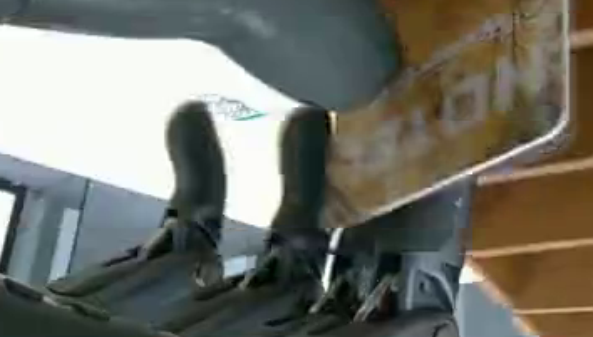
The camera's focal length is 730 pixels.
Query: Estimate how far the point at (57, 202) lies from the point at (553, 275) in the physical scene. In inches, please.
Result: 140.7 inches
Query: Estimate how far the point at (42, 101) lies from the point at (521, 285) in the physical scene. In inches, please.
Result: 12.2 inches
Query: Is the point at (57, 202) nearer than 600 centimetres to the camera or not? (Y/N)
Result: Y
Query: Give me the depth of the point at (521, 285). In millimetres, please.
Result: 188 millimetres
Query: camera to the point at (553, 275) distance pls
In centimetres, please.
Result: 18.5 centimetres
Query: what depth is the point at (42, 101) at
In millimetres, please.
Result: 417 millimetres
